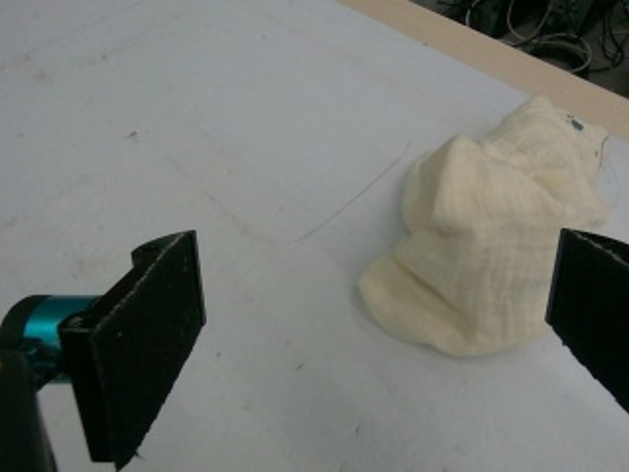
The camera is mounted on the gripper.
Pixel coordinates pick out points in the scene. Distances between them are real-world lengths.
* **direct distance the spot at (x=24, y=238)–the spot at (x=350, y=52):** 29.2 cm
* **direct distance the spot at (x=122, y=380)–the spot at (x=586, y=26):** 163.1 cm
* **direct distance the spot at (x=307, y=347)–the spot at (x=311, y=276):** 4.3 cm
* **the spot at (x=350, y=52) distance from lens:** 37.9 cm
* **the spot at (x=307, y=347) camera distance:** 22.9 cm
* **the spot at (x=311, y=276) depth from viewpoint:** 25.3 cm
